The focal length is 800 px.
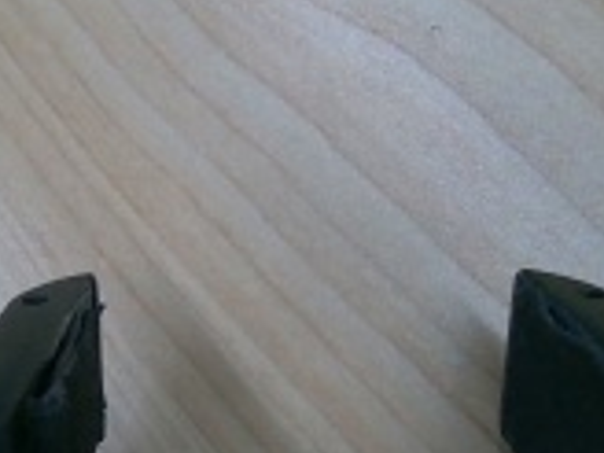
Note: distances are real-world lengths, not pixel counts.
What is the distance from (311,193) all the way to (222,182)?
0.01 meters

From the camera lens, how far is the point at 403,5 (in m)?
0.13

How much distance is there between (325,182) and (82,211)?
38 mm

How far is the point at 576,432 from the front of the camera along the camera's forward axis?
0.259 feet

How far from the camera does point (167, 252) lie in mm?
119

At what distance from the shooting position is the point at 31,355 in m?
0.07

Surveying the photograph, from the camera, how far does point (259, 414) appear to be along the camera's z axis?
0.11 metres

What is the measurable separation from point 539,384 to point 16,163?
85 millimetres

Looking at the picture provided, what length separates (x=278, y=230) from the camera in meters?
0.12

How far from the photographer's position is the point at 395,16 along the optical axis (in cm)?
13.1

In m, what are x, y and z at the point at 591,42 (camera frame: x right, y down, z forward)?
(0.044, -0.028, 0.128)

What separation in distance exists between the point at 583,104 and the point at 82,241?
7.8cm

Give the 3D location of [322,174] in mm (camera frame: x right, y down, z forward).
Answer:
(3, -8, 122)

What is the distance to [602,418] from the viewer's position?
0.07 m

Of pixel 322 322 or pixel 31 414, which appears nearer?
pixel 31 414

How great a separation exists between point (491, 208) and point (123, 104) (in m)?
0.06

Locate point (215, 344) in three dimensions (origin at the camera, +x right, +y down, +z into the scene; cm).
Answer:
(-1.3, 1.7, 11.4)

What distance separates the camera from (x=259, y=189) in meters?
0.12

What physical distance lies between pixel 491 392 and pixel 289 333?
0.095ft

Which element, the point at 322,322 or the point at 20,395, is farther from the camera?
the point at 322,322

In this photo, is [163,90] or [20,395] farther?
[163,90]
